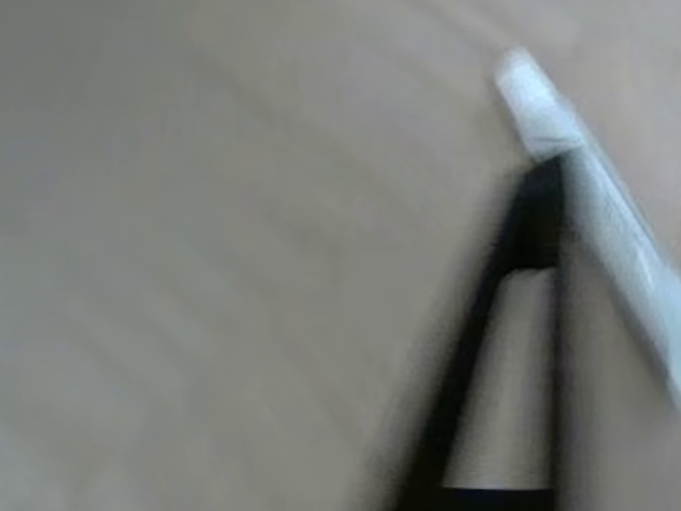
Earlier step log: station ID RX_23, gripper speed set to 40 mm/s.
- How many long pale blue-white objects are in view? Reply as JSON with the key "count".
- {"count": 1}
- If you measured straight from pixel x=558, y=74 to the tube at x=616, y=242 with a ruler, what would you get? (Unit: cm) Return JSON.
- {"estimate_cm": 4.1}
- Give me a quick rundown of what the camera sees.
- The view is blurry and mostly a plain beige-grey surface with faint streaks. A black, narrow gripper-like part comes up from the bottom edge, and its tip meets a long, pale blue-white object that runs off the right side.
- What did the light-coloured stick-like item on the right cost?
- I can't tell its price from a photo.
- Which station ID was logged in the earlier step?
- RX_23
